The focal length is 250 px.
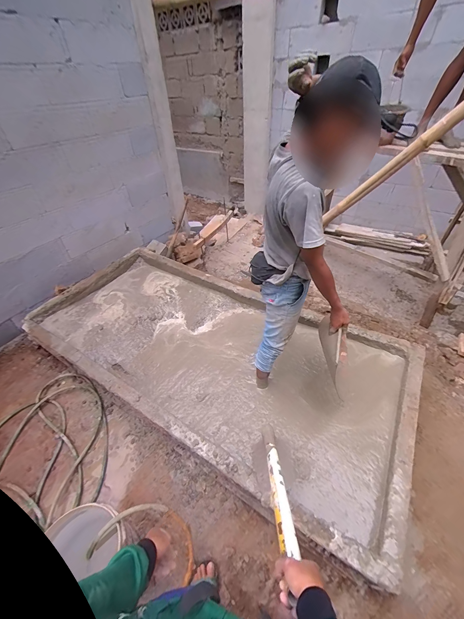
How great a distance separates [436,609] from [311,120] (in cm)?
188.4

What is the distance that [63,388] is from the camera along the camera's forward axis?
1.669 metres

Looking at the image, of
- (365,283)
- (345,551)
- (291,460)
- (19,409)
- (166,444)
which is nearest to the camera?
(345,551)

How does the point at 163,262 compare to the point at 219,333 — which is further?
the point at 163,262

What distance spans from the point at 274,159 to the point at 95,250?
2004mm

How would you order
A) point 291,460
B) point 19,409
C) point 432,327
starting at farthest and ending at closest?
point 432,327 → point 19,409 → point 291,460

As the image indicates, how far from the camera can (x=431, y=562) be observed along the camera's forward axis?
1097 millimetres

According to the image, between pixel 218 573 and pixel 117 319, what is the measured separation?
1661 millimetres

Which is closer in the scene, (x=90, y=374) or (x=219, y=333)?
(x=90, y=374)

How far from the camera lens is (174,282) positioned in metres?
2.382

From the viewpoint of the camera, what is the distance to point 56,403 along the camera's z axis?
5.279ft

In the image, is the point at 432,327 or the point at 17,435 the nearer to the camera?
the point at 17,435

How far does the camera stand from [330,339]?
1.125 metres

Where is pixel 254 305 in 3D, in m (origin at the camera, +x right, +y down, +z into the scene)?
(0.185, -0.040, 2.087)

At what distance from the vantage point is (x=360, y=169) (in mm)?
1035

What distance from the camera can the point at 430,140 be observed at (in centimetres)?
134.5

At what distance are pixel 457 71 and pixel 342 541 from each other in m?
2.384

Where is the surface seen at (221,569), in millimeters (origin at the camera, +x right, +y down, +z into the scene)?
(-42, 1096, 1063)

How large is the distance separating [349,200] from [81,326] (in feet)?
7.205

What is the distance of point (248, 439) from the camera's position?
1.312 metres

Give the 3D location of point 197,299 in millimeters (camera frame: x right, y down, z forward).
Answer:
(-302, -88, 2212)

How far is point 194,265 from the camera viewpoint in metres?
2.772

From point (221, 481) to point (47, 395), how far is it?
124.1 centimetres
